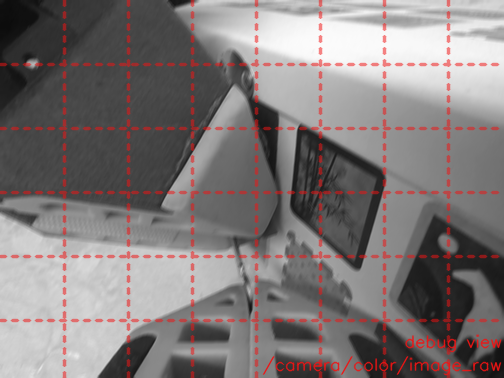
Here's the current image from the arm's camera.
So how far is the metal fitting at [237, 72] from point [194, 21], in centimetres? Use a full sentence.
The 3D distance between the metal fitting at [237, 72] and point [194, 21] comes to 3.3 centimeters.
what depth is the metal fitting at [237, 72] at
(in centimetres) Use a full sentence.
The metal fitting at [237, 72] lies at roughly 9.3 centimeters from the camera.
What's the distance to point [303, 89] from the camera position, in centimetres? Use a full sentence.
From the viewpoint of this photo, point [303, 89] is 7.0 centimeters away.
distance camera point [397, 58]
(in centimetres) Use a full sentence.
By my estimate, point [397, 58] is 5.5 centimeters from the camera.
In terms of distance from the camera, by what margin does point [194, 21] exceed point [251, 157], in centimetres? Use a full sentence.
Along the optical axis, point [194, 21] is offset behind point [251, 157] by 2.8 centimeters.
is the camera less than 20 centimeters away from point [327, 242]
Yes.
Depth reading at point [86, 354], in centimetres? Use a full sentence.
In camera coordinates, point [86, 354] has a depth of 18.8 centimeters.
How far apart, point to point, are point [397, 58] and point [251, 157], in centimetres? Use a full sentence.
The direct distance between point [397, 58] and point [251, 157] works out to 4.0 centimeters.
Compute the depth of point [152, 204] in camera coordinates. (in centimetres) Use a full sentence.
Point [152, 204] is at a depth of 6.0 centimeters.
